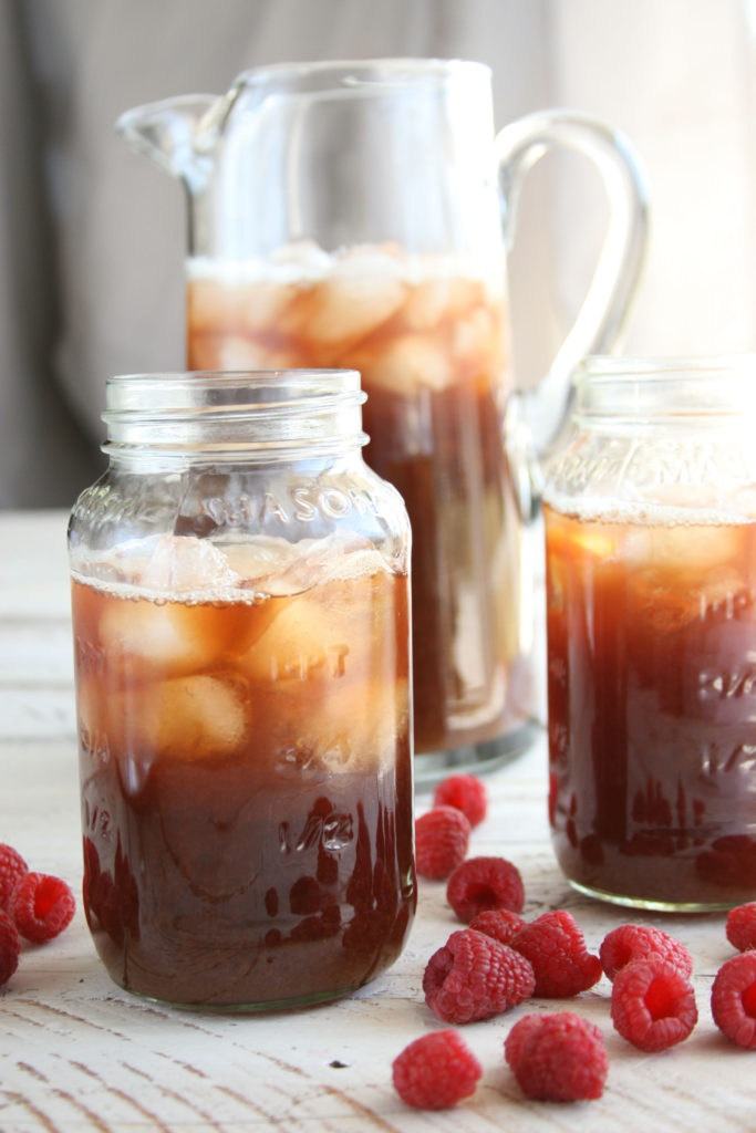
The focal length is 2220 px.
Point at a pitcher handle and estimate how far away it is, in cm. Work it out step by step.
Location: (609, 263)
Opposite edges: (545, 457), (578, 113)
Apparent size = √((578 - 545)² + (457 - 113)²) = 346 px
Real size ≈ 12.4 cm
Depth = focal length × real size / apparent size = 2220 × 12.4 / 346 = 79.6 cm
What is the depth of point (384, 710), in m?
0.603
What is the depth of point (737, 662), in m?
0.640
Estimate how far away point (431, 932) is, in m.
0.651
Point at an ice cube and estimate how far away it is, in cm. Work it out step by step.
Location: (189, 716)
Opposite edges: (131, 719), (246, 714)
Apparent size = √((246 - 131)² + (719 - 714)²) = 115 px
Real size ≈ 3.0 cm
Depth = focal length × real size / apparent size = 2220 × 3.0 / 115 = 57.9 cm
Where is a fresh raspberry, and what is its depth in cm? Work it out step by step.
Location: (475, 978)
Opposite edges: (423, 985), (531, 972)
Apparent size = √((531 - 423)² + (985 - 972)²) = 109 px
Real size ≈ 2.9 cm
Depth = focal length × real size / apparent size = 2220 × 2.9 / 109 = 59.1 cm
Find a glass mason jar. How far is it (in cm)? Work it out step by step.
Location: (241, 693)
Opposite edges: (232, 375), (255, 1005)
Apparent size = √((255 - 232)² + (1005 - 375)²) = 630 px
Real size ≈ 16.7 cm
Depth = focal length × real size / apparent size = 2220 × 16.7 / 630 = 58.8 cm
